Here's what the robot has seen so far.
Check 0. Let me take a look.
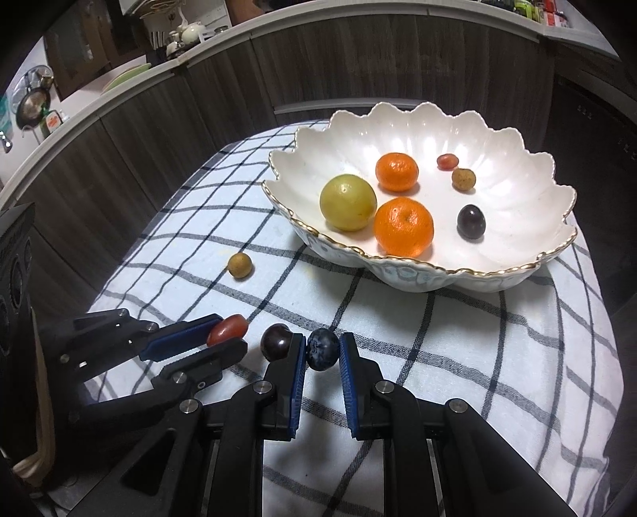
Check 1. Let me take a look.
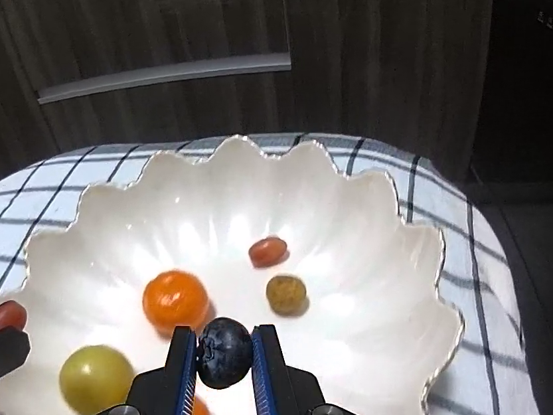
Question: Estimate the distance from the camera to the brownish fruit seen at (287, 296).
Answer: 25.9 cm

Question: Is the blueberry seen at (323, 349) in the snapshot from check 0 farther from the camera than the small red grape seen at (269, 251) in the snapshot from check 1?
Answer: no

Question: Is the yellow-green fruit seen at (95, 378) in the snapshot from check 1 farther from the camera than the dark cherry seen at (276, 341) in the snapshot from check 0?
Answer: yes

